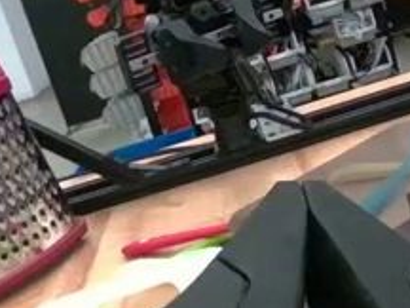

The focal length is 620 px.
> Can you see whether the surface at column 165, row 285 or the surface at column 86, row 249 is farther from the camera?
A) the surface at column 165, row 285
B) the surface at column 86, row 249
B
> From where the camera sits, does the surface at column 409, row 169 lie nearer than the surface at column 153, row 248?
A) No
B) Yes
B
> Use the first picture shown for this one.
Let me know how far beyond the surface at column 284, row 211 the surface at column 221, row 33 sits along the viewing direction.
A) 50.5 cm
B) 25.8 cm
A
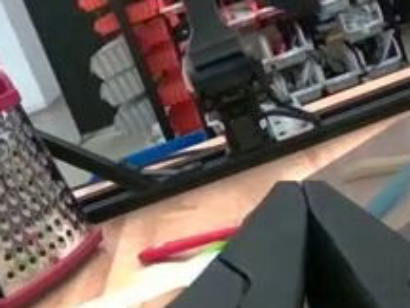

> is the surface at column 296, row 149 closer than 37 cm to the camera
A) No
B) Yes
A
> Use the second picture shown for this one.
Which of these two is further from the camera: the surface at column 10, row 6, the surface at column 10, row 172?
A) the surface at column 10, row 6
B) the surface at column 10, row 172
A
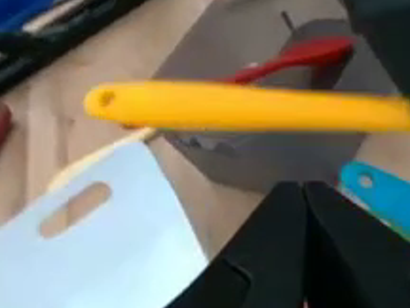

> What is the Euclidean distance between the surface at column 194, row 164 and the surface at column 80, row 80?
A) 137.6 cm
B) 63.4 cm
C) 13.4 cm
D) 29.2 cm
D
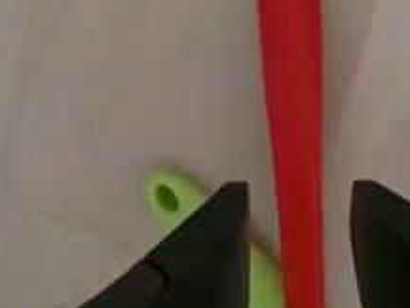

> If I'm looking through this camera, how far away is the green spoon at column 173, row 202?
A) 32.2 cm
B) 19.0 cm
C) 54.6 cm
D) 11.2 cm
B
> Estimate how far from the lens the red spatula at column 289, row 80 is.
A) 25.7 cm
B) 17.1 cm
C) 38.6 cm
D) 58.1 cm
B
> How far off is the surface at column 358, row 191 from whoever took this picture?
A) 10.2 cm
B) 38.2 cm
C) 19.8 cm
A
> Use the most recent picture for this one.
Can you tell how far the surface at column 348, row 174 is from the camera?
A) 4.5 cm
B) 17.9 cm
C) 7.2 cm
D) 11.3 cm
B
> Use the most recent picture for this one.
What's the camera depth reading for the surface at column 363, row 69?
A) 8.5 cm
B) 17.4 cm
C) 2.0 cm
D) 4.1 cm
B
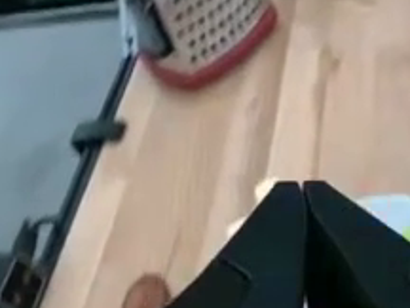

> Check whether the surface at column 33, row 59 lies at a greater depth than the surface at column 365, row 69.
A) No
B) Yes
B
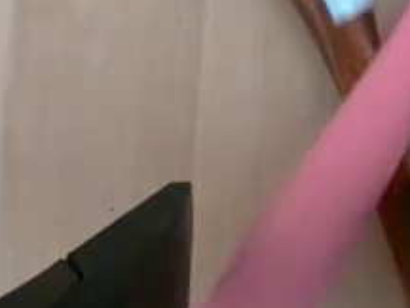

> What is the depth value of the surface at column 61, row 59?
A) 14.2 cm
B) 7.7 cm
A
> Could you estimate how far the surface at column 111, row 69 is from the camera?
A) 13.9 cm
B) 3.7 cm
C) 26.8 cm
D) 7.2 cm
A
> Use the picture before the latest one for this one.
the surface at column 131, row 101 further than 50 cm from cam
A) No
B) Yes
B
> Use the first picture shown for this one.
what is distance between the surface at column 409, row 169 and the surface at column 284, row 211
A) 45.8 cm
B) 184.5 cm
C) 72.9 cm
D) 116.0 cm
A
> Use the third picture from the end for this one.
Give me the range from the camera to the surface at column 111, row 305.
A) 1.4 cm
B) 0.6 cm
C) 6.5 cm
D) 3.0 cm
C
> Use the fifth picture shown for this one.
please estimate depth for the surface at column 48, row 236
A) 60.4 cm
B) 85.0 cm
A
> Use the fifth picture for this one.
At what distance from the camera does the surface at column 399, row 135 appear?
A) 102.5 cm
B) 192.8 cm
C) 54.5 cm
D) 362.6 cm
C
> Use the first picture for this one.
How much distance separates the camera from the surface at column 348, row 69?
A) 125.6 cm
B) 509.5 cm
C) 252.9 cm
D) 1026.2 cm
C
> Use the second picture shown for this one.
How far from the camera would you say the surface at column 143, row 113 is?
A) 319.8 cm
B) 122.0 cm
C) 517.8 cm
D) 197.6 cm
A
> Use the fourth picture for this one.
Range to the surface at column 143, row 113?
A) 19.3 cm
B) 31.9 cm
A
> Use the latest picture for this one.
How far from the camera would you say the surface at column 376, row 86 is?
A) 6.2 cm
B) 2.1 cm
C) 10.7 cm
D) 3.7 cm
C
